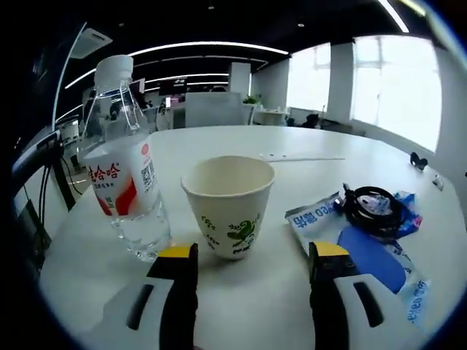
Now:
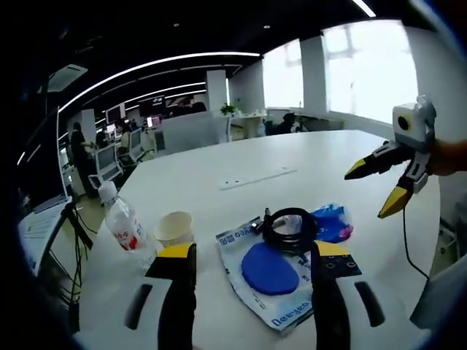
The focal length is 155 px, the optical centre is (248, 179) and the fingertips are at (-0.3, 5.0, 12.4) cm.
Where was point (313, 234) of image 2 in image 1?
[399, 219]
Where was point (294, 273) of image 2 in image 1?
[399, 265]
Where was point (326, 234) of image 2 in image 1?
[405, 222]
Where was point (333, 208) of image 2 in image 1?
[401, 196]
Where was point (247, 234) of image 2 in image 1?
[331, 213]
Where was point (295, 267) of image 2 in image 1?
[397, 258]
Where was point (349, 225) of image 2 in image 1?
[419, 215]
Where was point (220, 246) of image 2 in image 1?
[296, 228]
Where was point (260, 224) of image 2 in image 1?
[343, 201]
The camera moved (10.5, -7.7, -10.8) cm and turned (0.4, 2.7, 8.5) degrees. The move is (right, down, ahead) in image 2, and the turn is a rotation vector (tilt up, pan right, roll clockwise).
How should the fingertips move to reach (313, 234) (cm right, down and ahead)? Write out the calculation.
In image 1: (399, 219)
Lens distortion: too large to triangulate
Estimated depth ≈ 25.8 cm
Right of the camera ≈ 12.1 cm
Down from the camera ≈ 10.2 cm
From the fingertips = (right, down, depth) - fingertips = (12.1, 10.2, 25.8) - (-0.3, 5.0, 12.4) = (12.4, 5.2, 13.4) cm
Between the fingers? no
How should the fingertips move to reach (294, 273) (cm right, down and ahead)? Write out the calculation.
In image 1: (399, 265)
Lens distortion: too large to triangulate
Estimated depth ≈ 20.6 cm
Right of the camera ≈ 7.3 cm
Down from the camera ≈ 15.0 cm
From the fingertips = (right, down, depth) - fingertips = (7.3, 15.0, 20.6) - (-0.3, 5.0, 12.4) = (7.6, 10.0, 8.2) cm
Between the fingers? no
